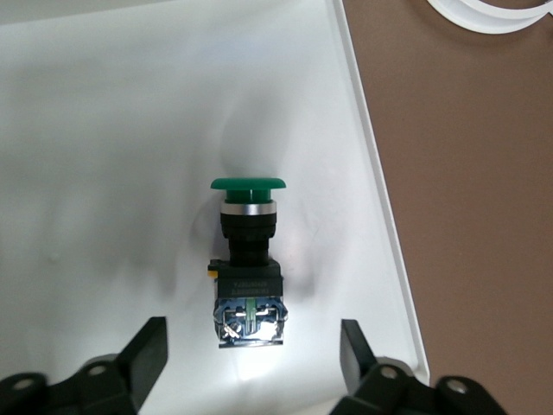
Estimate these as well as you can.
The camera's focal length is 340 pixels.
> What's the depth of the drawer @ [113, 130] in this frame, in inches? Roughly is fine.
8in
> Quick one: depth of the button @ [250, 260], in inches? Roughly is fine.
8in
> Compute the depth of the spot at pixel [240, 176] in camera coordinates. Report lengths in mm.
214mm
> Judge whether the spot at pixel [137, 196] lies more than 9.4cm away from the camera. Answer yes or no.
Yes
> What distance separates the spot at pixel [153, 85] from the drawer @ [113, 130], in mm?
37mm
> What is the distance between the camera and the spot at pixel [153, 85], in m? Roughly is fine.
0.21m
